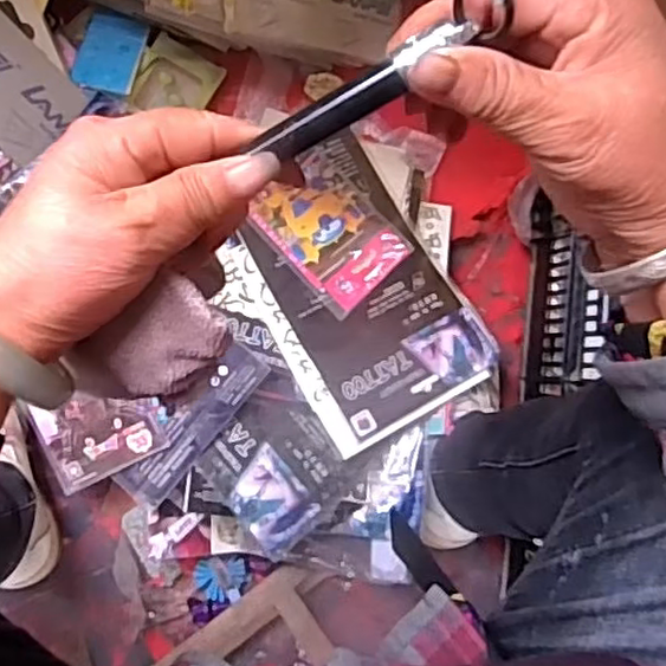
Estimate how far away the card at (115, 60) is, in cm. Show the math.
Edge pixels: (123, 16), (96, 93)
True size ≈ 8.0 cm
Size in the image = √((123 - 96)² + (93 - 16)²) = 82 px
Focal length ≈ 780 px
Depth = focal length × true size / size in the image = 780 × 8.0 / 82 = 76.1 cm
